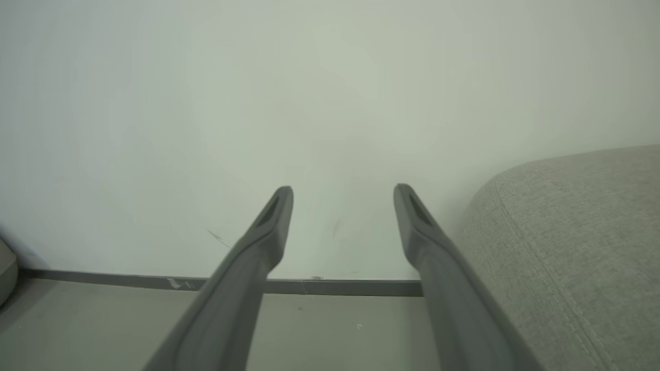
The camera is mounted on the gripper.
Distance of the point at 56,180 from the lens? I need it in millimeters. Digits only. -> 502
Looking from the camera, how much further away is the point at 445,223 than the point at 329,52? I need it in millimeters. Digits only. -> 104
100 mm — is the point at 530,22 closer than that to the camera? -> no
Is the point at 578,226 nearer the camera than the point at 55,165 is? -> yes
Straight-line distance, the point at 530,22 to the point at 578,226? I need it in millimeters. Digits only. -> 203
